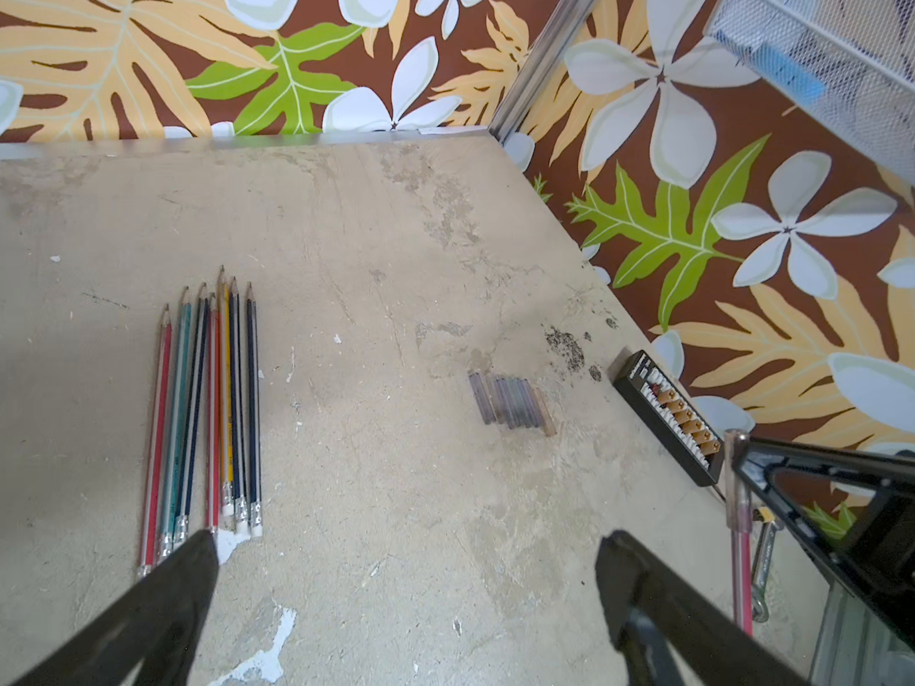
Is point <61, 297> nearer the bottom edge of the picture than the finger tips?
no
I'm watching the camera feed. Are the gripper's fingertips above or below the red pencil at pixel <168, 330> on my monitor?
below
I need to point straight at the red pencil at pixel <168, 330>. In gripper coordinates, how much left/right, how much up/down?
180mm left; 39mm down
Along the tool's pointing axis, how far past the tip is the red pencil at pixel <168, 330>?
197mm
